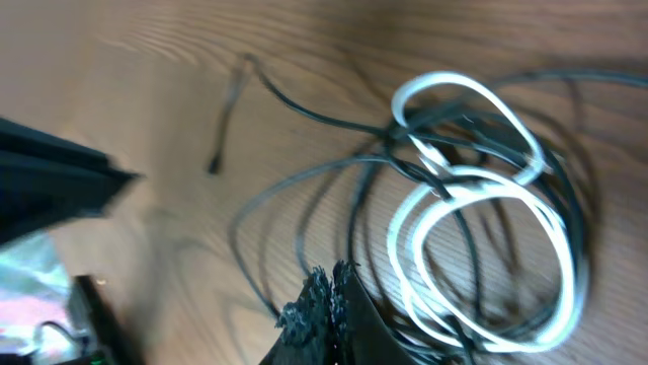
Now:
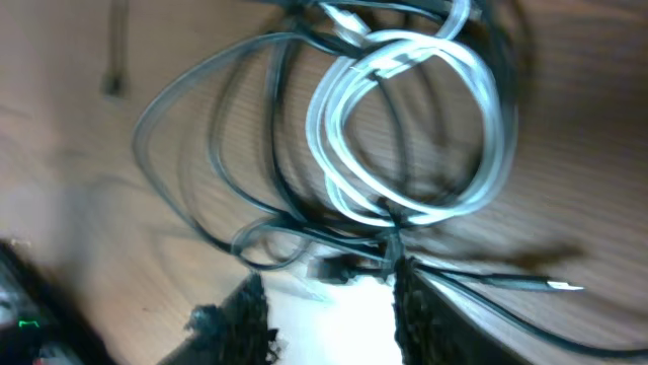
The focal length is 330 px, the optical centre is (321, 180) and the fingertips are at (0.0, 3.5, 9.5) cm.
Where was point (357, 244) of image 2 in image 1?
[424, 353]
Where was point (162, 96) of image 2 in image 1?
[265, 191]
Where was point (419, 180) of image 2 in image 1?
[490, 302]
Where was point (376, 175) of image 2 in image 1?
[449, 292]
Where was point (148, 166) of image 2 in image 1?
[236, 244]
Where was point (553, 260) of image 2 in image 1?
out of view
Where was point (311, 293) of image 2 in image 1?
out of view
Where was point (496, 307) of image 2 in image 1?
out of view
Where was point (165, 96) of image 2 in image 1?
[267, 191]
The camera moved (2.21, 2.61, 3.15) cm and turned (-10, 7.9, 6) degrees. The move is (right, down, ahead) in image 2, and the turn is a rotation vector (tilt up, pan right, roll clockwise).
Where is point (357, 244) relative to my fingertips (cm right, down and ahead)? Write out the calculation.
Same point in image 1: (424, 353)
Lens distortion: small
With the camera's turn undone = (424, 353) rotated by (10, -7.9, -6) degrees = (383, 273)
Disparity in y = 273 − 244 = 29 px
Pixels from centre = 273 − 180 = 93 px
Depth = (focal length × move down − pixels from centre × move ahead) / disparity = (330 × 2.61 − 93 × 3.15) / 29 = (861.3 − 292.95) / 29 = 568.35 / 29 = 19.6 cm
Right of the camera = (x − centre x) × depth / focal length = (357 − 321) × 19.6 / 330 = 2.1 cm
Down from the camera = (y − centre y) × depth / focal length = (244 − 180) × 19.6 / 330 = 3.8 cm
Offset = (right, down, depth) − fingertips = (2.1, 3.8, 19.6) − (0.0, 3.5, 9.5) = (2.1, 0.3, 10.1) cm
Is that point where the fingertips would close? no
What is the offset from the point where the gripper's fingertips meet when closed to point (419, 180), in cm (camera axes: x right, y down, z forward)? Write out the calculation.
Same point in image 1: (490, 302)
Lens distortion: small
With the camera's turn undone = (490, 302) rotated by (10, -7.9, -6) degrees = (438, 221)
Disparity in y = 221 − 180 = 41 px
Pixels from centre = 221 − 180 = 41 px
Depth = (focal length × move down − pixels from centre × move ahead) / disparity = (330 × 2.61 − 41 × 3.15) / 41 = (861.3 − 129.15) / 41 = 732.15 / 41 = 17.9 cm
Right of the camera = (x − centre x) × depth / focal length = (419 − 321) × 17.9 / 330 = 5.3 cm
Down from the camera = (y − centre y) × depth / focal length = (180 − 180) × 17.9 / 330 = 0.0 cm
Offset = (right, down, depth) − fingertips = (5.3, 0.0, 17.9) − (0.0, 3.5, 9.5) = (5.3, -3.5, 8.4) cm
Is that point where the fingertips would close? no
